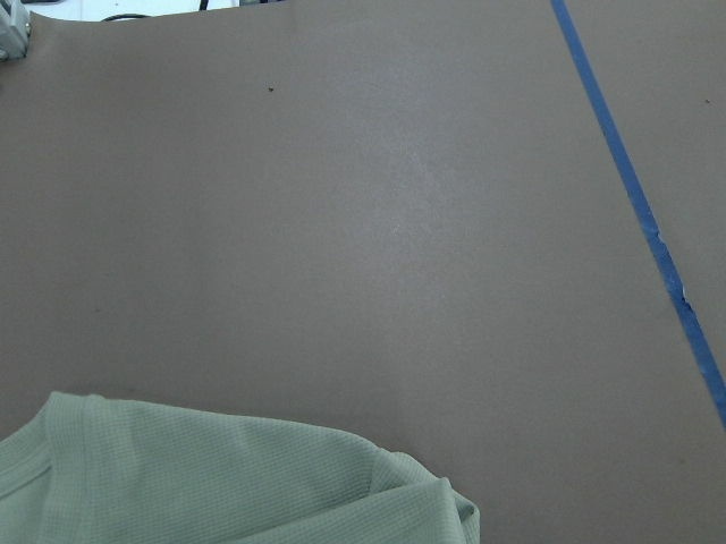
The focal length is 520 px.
How far back from the lens is the spot at pixel column 425, row 286?
about 30.1cm
I'd like the distance from the camera to the spot at pixel column 368, row 263.
about 30.5cm
For my depth test, please say which of the spot at pixel column 646, row 171 and the spot at pixel column 83, row 506 is the farther object.
the spot at pixel column 646, row 171
Estimate depth: the spot at pixel column 546, row 183.
about 32.9cm
depth from camera for the spot at pixel column 570, row 192
about 32.7cm
Depth of the spot at pixel column 151, row 136 from the viewer?
about 33.4cm
